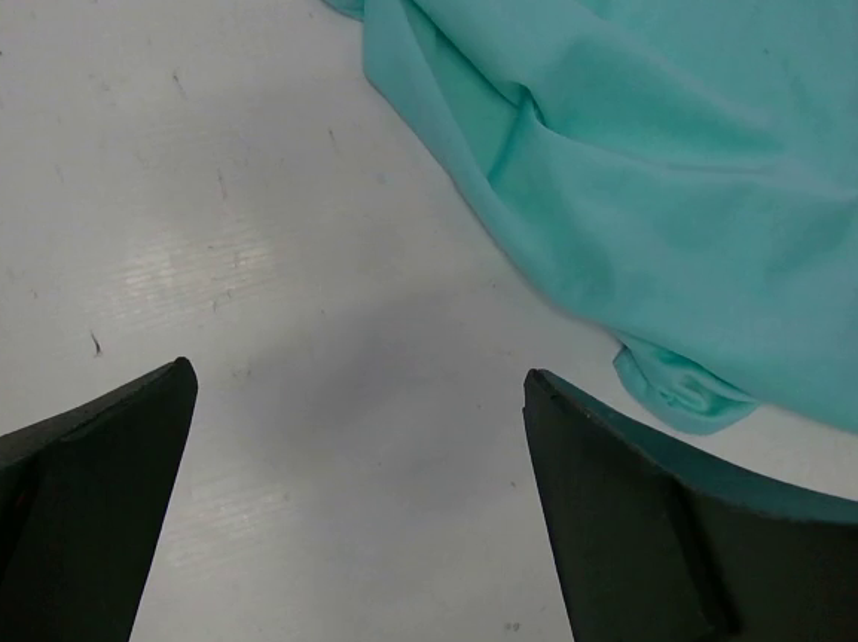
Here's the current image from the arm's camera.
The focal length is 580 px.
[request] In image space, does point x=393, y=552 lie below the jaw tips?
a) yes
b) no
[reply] a)
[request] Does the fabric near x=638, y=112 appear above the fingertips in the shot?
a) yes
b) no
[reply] a)
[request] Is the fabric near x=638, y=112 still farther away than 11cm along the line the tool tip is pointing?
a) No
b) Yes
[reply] b)
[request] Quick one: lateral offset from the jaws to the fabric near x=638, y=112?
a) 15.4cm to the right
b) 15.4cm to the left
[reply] a)
